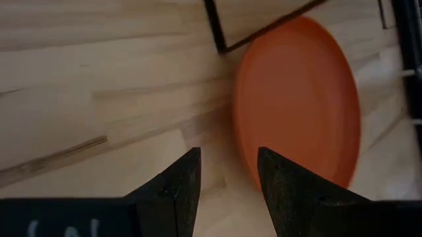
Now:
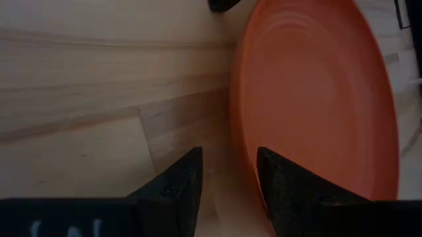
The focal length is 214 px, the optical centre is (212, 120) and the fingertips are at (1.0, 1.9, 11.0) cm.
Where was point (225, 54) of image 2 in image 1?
[228, 82]
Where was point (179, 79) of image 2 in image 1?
[198, 103]
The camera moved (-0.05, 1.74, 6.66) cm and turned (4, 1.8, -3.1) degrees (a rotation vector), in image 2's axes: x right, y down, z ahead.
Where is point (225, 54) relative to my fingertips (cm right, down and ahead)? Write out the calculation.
In image 1: (228, 82)
Lens distortion: small
With the camera's turn undone = (228, 82) rotated by (-4, -1.8, 3.1) degrees = (223, 98)
Disparity in y = 98 - 54 = 44 px
Pixels from centre = 98 - 120 = -22 px
Depth = (focal length · move down - pixels from centre · move ahead) / disparity = (214 · 1.74 - (-22) · 6.66) / 44 = (372.36 - (-146.52)) / 44 = 518.88 / 44 = 11.8 cm
Right of the camera = (x - centre x) · depth / focal length = (225 - 212) · 11.8 / 214 = 0.7 cm
Down from the camera = (y - centre y) · depth / focal length = (54 - 120) · 11.8 / 214 = -3.6 cm
Offset = (right, down, depth) - fingertips = (0.7, -3.6, 11.8) - (1.0, 1.9, 11.0) = (-0.3, -5.5, 0.8) cm
Between the fingers? no
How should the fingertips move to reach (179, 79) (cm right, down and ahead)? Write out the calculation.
In image 1: (198, 103)
Lens distortion: small
With the camera's turn undone = (198, 103) rotated by (-4, -1.8, 3.1) degrees = (192, 117)
Disparity in y = 117 - 79 = 38 px
Pixels from centre = 117 - 120 = -3 px
Depth = (focal length · move down - pixels from centre · move ahead) / disparity = (214 · 1.74 - (-3) · 6.66) / 38 = (372.36 - (-19.98)) / 38 = 392.34 / 38 = 10.3 cm
Right of the camera = (x - centre x) · depth / focal length = (179 - 212) · 10.3 / 214 = -1.6 cm
Down from the camera = (y - centre y) · depth / focal length = (79 - 120) · 10.3 / 214 = -2.0 cm
Offset = (right, down, depth) - fingertips = (-1.6, -2.0, 10.3) - (1.0, 1.9, 11.0) = (-2.6, -3.9, -0.7) cm
Between the fingers? no
